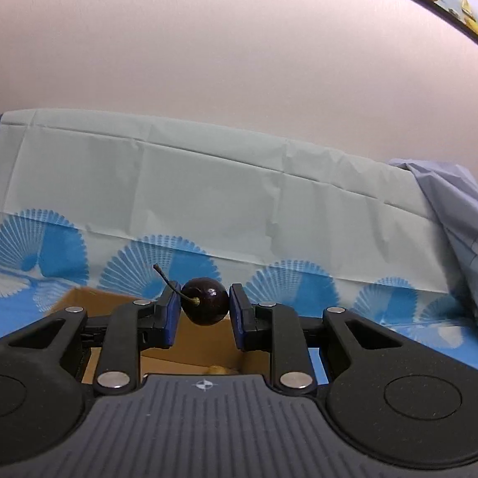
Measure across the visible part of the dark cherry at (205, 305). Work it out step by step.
Real span ≈ 2.1 cm
Edges: (202, 277), (208, 326)
Span in pixels = sqrt((208 - 202)^2 + (326 - 277)^2) = 49 px
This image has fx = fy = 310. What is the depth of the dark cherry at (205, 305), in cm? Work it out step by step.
Distance from the camera = focal length * real span / span in pixels = 310 * 2.1 / 49 = 13.3 cm
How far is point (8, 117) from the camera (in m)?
0.66
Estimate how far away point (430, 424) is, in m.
0.04
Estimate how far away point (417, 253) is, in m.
0.73
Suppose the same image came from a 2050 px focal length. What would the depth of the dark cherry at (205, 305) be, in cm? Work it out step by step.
Distance from the camera = focal length * real span / span in pixels = 2050 * 2.1 / 49 = 87.9 cm
